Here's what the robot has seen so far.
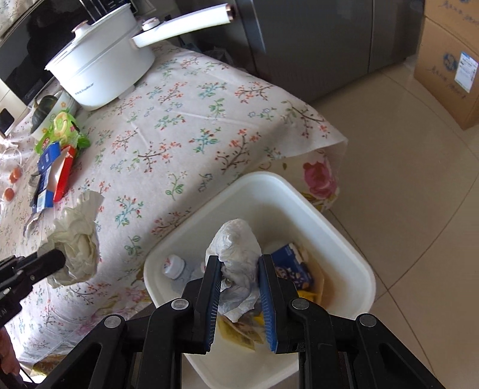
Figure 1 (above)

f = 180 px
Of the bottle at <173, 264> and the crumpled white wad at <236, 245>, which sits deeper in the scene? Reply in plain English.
The bottle sits farther back.
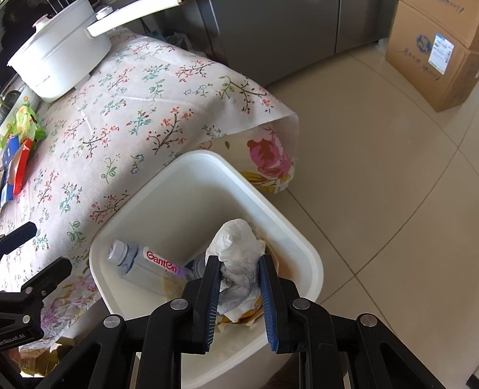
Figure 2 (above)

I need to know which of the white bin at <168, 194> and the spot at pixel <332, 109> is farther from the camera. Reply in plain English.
The spot at pixel <332, 109>.
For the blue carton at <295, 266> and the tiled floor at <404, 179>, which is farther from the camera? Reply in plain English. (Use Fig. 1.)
The tiled floor is deeper.
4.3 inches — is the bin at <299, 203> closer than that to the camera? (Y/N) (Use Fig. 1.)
N.
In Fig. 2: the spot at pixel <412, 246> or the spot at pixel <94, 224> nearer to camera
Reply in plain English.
The spot at pixel <94, 224>.
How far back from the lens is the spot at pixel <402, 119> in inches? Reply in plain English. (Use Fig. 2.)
The spot at pixel <402, 119> sits about 20.4 inches away.
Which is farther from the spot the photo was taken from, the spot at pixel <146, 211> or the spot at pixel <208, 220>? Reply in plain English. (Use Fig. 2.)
It would be the spot at pixel <208, 220>.
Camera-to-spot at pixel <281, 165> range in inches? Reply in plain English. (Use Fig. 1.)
The camera is 11.5 inches from the spot at pixel <281, 165>.
